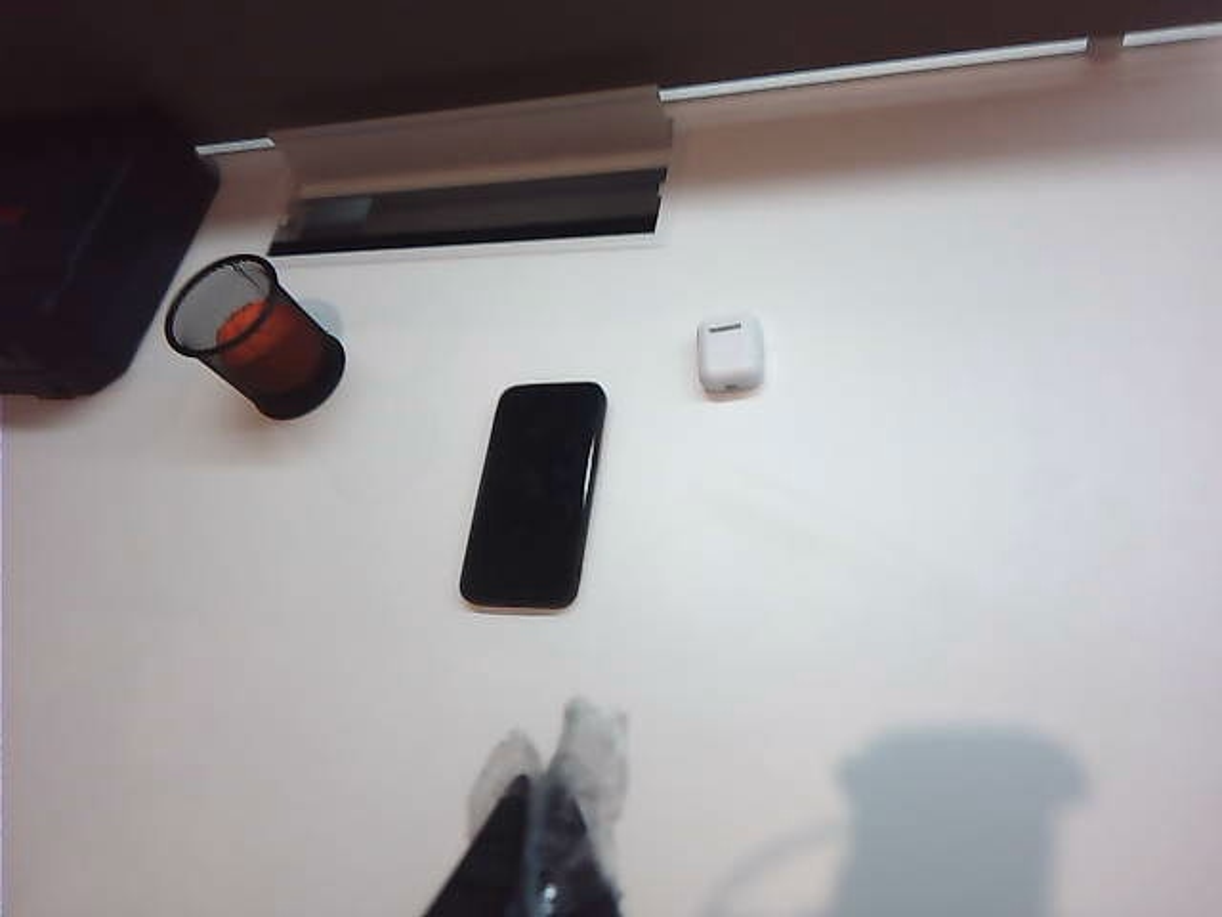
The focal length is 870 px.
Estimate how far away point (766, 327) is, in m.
0.602
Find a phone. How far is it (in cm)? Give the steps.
Pixel: (537, 493)
Edges: (515, 610), (551, 383)
Size in pixels = √((551 − 515)² + (610 − 383)²) = 230 px
True size ≈ 16.4 cm
Distance = focal length × true size ÷ size in pixels = 870 × 16.4 ÷ 230 = 62.0 cm
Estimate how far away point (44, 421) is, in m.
0.778
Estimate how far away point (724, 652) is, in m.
0.506
